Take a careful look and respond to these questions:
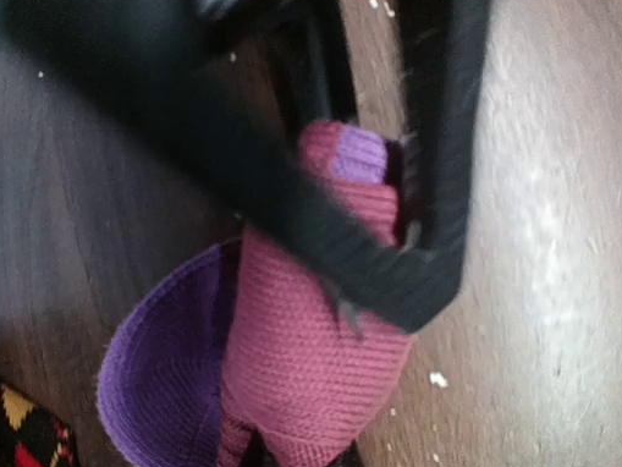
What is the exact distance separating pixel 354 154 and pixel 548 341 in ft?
0.248

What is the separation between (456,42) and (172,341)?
0.088 metres

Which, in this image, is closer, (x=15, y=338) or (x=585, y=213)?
(x=585, y=213)

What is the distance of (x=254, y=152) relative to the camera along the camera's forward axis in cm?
4.5

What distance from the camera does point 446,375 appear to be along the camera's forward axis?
102 mm

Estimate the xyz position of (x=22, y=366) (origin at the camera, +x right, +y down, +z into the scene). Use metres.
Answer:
(-0.112, 0.052, 0.127)

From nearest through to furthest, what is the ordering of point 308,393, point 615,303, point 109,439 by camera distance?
1. point 308,393
2. point 615,303
3. point 109,439

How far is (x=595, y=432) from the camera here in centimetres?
9.2

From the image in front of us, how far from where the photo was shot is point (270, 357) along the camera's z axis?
0.243ft

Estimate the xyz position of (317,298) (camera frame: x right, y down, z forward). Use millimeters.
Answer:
(1, 12, 73)

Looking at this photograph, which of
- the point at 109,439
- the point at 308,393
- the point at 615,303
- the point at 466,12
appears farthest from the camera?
the point at 109,439

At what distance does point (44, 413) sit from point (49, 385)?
0.011 meters

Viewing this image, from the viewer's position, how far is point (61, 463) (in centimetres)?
11.3

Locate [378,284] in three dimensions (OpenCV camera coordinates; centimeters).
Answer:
(1.1, 0.8, 6.4)

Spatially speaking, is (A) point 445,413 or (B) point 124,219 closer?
(A) point 445,413

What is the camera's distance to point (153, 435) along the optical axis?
0.301ft

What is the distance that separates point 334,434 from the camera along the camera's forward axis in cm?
7.4

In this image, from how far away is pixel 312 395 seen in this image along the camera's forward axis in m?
0.073

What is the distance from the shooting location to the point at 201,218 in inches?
4.62

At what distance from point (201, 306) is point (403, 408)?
0.199 ft

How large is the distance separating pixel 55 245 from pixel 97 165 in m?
0.033

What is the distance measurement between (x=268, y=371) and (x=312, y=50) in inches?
2.69

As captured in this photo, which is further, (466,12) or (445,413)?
(445,413)
